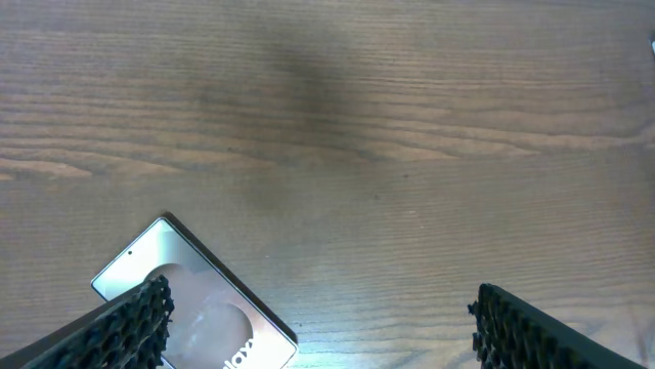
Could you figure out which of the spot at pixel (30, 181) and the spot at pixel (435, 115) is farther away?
the spot at pixel (435, 115)
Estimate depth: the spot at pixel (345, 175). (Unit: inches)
approx. 12.8 in
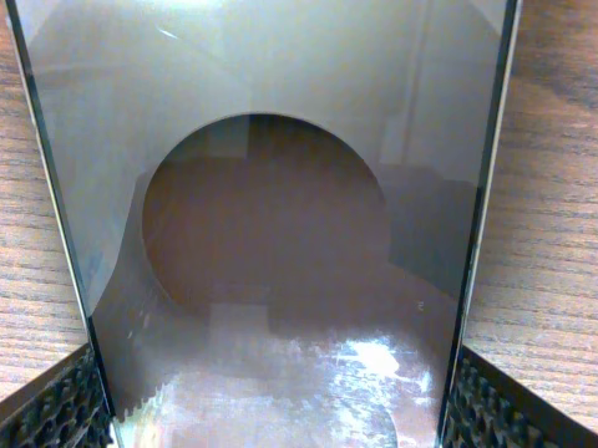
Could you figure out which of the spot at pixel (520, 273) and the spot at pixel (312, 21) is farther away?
the spot at pixel (520, 273)
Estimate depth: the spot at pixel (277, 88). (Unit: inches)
approx. 2.6 in
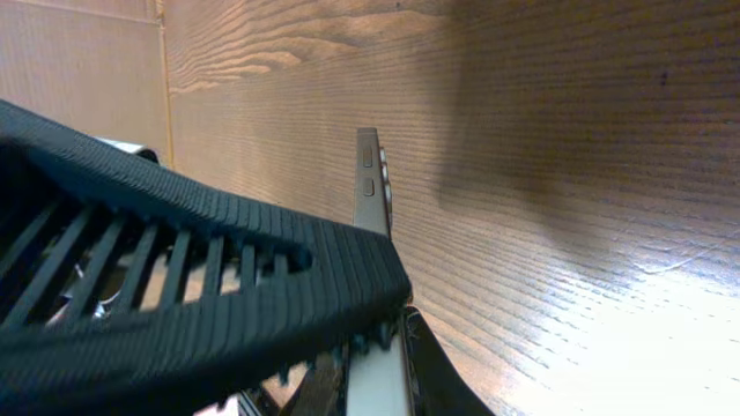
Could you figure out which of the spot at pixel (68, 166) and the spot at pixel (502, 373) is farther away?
the spot at pixel (502, 373)
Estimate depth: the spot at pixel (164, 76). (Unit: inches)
approx. 27.2 in
